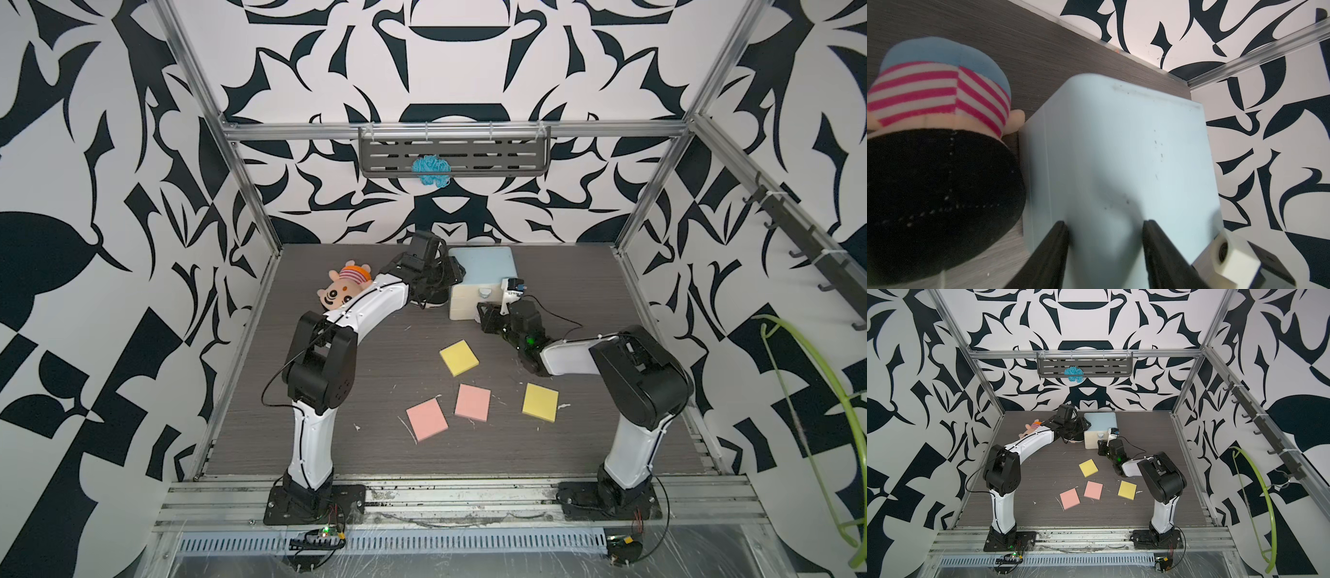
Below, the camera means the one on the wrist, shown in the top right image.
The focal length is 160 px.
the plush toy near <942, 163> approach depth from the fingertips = 0.7 inches
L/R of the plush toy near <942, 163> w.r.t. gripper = left
